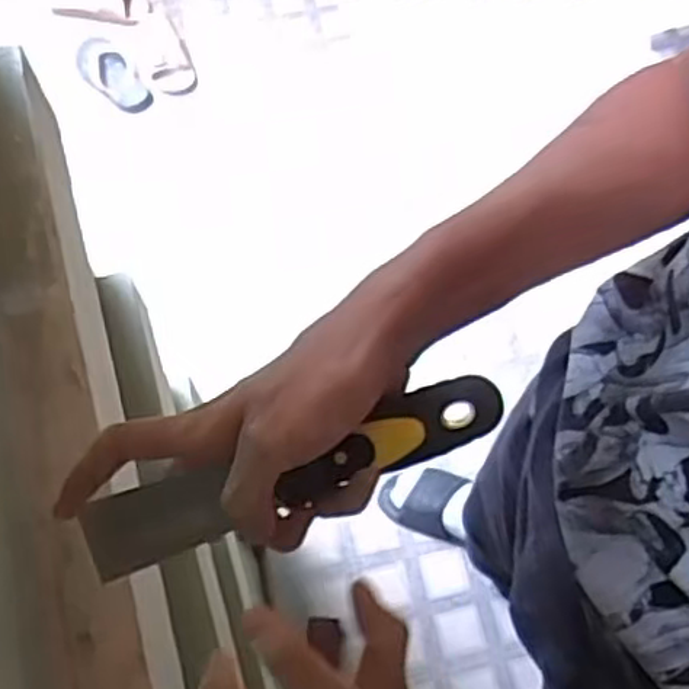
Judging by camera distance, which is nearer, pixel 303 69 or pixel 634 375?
pixel 634 375

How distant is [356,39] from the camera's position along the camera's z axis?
6.920 ft

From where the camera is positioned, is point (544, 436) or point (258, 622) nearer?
point (258, 622)

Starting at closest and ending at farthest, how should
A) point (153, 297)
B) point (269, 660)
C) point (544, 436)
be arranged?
1. point (269, 660)
2. point (544, 436)
3. point (153, 297)

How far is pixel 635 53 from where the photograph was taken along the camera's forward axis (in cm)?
211.3

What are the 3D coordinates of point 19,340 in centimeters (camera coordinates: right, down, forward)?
(-17.2, -0.2, 49.0)

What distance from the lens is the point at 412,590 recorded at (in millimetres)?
1506

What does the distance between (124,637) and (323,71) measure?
6.150 ft

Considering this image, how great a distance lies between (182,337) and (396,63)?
825mm

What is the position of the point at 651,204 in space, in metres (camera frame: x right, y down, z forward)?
(0.157, -0.071, 0.449)

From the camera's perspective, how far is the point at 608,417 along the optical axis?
463mm

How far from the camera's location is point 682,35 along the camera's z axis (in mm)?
1965

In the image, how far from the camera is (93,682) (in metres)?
0.415

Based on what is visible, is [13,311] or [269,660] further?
[13,311]

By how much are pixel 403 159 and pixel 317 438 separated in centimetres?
192.0

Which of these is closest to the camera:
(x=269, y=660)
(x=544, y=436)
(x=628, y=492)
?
(x=269, y=660)

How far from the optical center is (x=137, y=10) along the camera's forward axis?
7.182 ft

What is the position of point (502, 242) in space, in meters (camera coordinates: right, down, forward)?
(0.073, -0.047, 0.411)

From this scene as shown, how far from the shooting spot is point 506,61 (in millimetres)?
2149

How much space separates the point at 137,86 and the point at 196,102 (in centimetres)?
13.5

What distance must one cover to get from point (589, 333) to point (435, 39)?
68.79 inches

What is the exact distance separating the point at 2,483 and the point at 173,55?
1.844 meters

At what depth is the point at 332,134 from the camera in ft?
7.138
